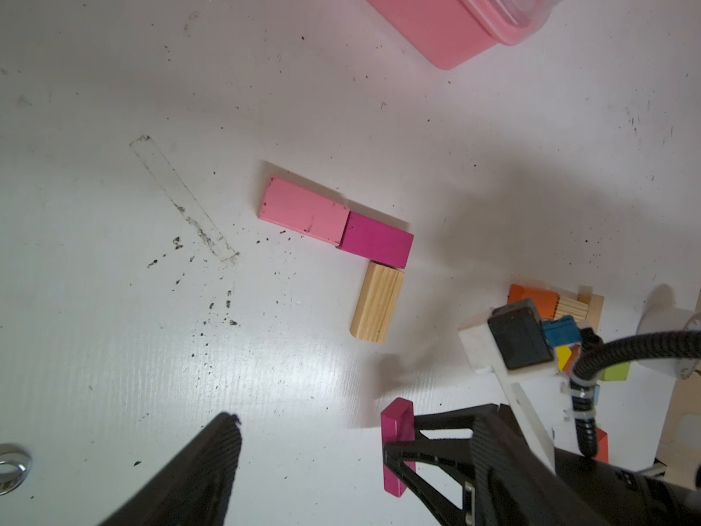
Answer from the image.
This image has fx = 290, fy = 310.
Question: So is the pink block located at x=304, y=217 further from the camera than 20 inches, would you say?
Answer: No.

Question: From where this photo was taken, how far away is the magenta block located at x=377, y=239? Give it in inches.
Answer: Approx. 9.1 inches.

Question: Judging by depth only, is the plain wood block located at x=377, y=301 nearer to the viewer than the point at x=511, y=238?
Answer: Yes.

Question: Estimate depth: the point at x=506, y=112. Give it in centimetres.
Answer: Approx. 27.8 centimetres.

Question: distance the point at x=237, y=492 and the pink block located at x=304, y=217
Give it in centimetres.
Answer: Approx. 20.7 centimetres.

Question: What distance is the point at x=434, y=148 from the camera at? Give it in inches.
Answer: Approx. 10.0 inches.

